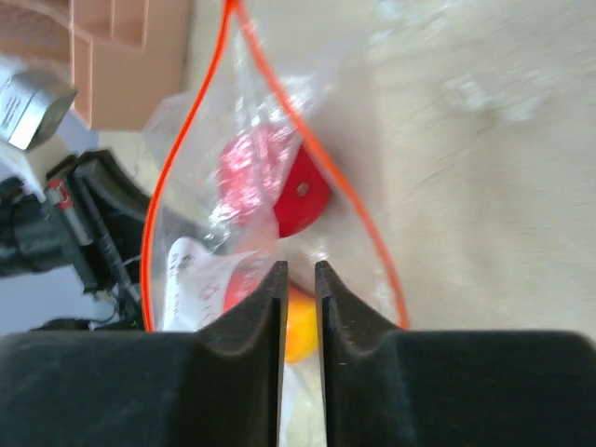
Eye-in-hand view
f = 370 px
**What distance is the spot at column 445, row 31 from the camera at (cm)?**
18.5 centimetres

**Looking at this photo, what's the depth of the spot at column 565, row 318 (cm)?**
16.3 centimetres

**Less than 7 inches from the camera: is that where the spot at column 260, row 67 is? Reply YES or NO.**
NO

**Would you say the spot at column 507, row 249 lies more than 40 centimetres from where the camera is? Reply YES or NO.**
NO

